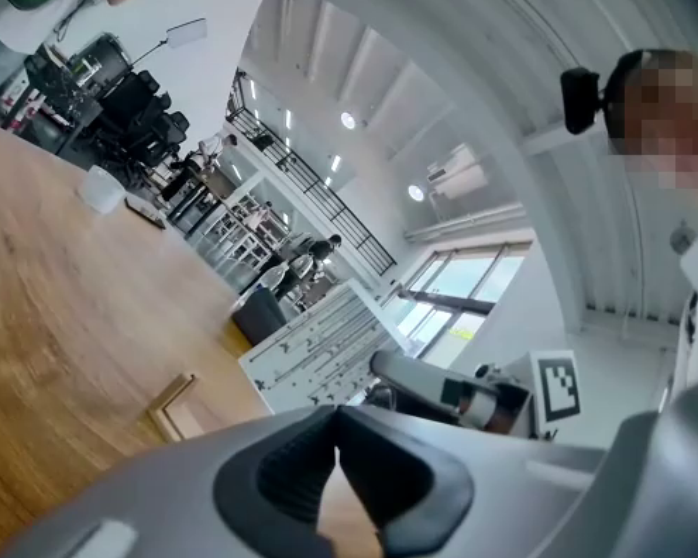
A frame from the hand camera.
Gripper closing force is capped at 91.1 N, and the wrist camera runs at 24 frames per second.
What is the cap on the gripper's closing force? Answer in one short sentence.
The gripper's closing force is capped at 91.1 N.

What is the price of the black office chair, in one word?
Unknown

how far is the spot at x=171, y=405 from pixel x=306, y=351 in real life
I need it in m. Leave out the unit.
0.16

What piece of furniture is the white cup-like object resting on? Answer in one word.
Table

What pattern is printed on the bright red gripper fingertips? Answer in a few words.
The fingertips are black, not red.

